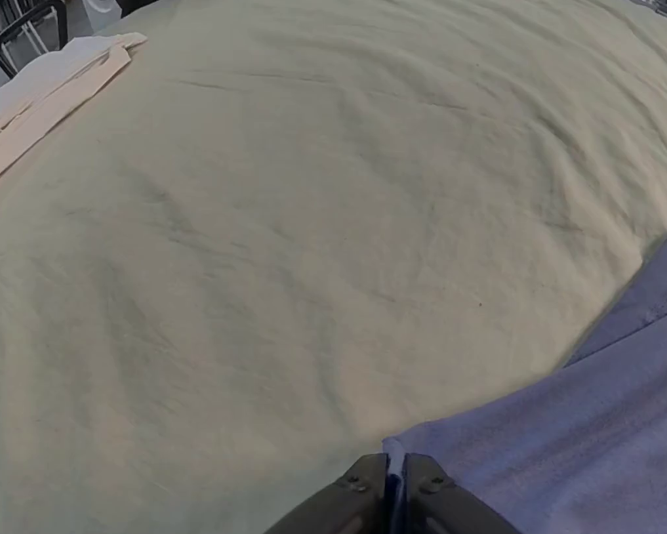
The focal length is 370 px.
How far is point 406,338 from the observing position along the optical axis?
0.470 feet

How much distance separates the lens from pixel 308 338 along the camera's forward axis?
148 millimetres

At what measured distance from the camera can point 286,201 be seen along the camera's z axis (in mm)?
192

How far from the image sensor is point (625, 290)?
14.0 centimetres

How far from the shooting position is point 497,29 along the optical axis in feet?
1.012

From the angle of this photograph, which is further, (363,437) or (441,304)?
(441,304)

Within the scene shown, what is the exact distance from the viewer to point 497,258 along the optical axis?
158 mm

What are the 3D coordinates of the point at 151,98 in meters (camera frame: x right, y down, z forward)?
(-0.162, -0.147, 0.284)

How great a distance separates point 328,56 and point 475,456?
0.988 ft

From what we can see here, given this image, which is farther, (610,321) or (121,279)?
(121,279)

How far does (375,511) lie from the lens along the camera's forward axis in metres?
0.077

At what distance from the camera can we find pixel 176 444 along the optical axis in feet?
0.427

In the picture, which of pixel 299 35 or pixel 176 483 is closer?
pixel 176 483

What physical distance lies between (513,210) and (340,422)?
0.434 feet

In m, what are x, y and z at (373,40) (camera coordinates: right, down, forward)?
(0.027, -0.204, 0.296)

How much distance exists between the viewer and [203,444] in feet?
0.425

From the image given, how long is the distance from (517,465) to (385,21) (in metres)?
0.385

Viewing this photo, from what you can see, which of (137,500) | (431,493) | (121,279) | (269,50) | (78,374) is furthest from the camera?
(269,50)

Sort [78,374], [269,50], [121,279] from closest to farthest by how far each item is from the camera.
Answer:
[78,374]
[121,279]
[269,50]

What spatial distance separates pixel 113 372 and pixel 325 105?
0.662 ft

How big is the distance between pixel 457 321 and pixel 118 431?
0.503 ft

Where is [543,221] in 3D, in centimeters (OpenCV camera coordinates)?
(10.5, -2.5, 16.7)

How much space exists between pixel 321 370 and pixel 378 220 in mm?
77
